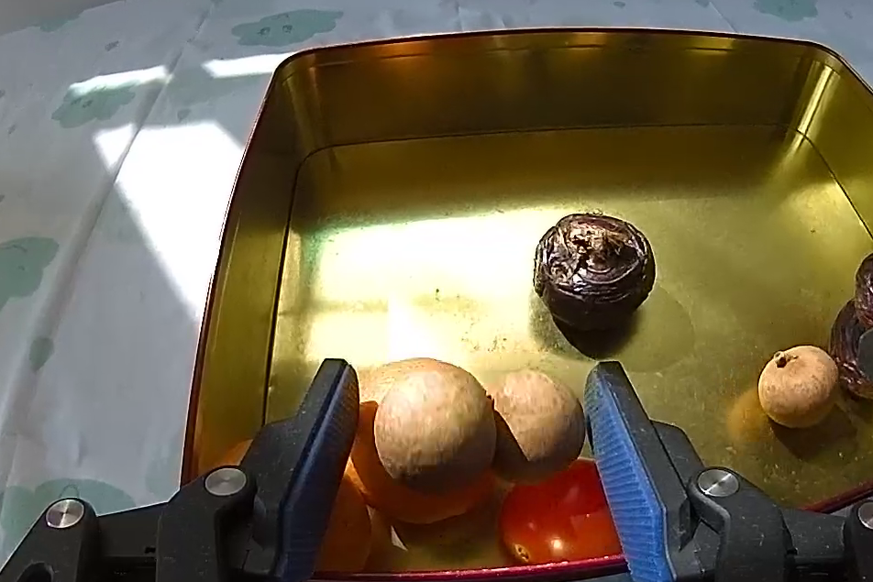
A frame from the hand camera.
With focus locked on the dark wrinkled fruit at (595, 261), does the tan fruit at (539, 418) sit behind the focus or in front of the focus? in front of the focus
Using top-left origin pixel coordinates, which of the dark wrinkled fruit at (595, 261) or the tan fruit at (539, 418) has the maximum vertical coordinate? the tan fruit
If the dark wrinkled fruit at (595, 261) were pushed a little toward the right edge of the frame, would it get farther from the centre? yes
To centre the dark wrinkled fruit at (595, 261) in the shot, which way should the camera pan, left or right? right
